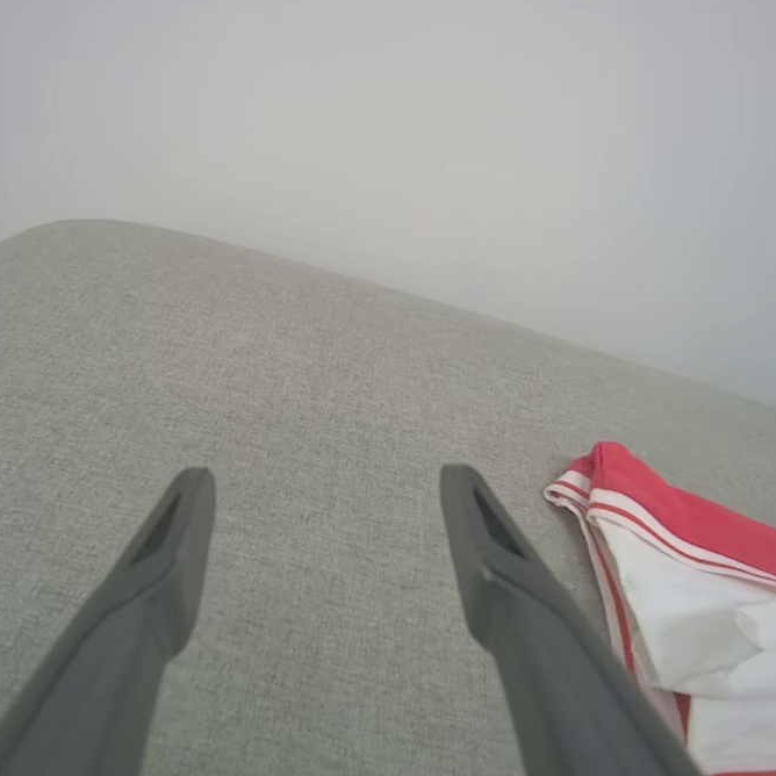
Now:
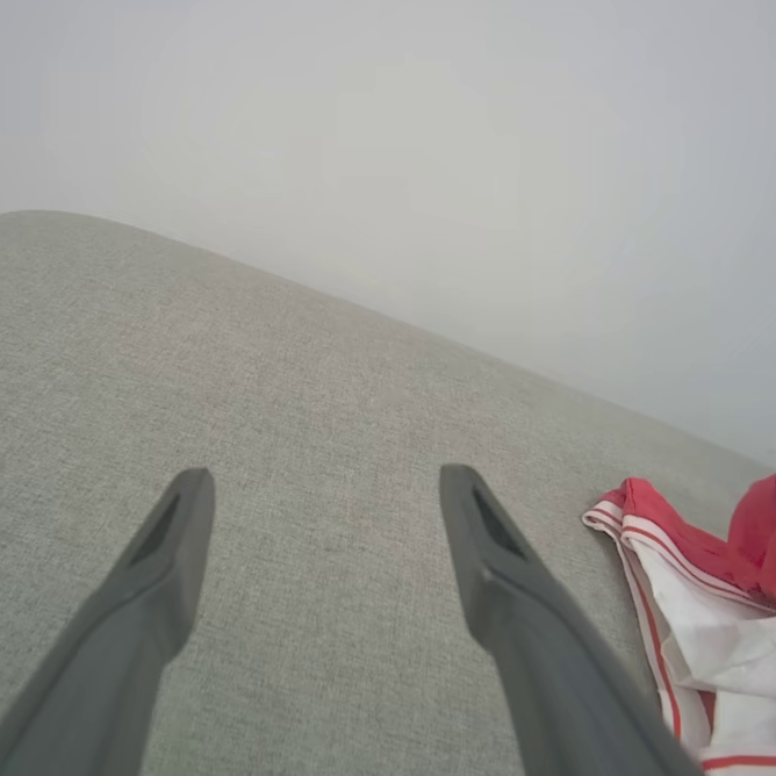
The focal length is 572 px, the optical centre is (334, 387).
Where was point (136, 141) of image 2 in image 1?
[163, 137]
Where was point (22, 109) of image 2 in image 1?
[46, 115]
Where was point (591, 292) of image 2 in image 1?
[656, 259]
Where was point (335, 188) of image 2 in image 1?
[372, 169]
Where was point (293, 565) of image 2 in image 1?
[368, 607]
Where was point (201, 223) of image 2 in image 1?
[235, 217]
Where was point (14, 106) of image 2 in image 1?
[38, 112]
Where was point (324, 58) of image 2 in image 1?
[353, 30]
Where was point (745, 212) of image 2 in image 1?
out of view
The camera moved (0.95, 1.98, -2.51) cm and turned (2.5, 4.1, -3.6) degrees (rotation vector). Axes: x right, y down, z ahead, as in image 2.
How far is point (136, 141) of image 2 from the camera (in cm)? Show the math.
Match in image 1: (163, 137)
Lens distortion: small
With the camera's turn undone = (163, 137) rotated by (-2.5, -4.1, 3.6) degrees = (137, 149)
Disparity in y = 149 − 141 = 8 px, too small to triangulate
Depth by eye ≈ 62.8 cm
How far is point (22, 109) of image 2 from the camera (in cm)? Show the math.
Match in image 1: (46, 115)
Lens distortion: small
With the camera's turn undone = (46, 115) rotated by (-2.5, -4.1, 3.6) degrees = (17, 116)
Disparity in y = 116 − 109 = 7 px, too small to triangulate
Depth by eye ≈ 62.3 cm
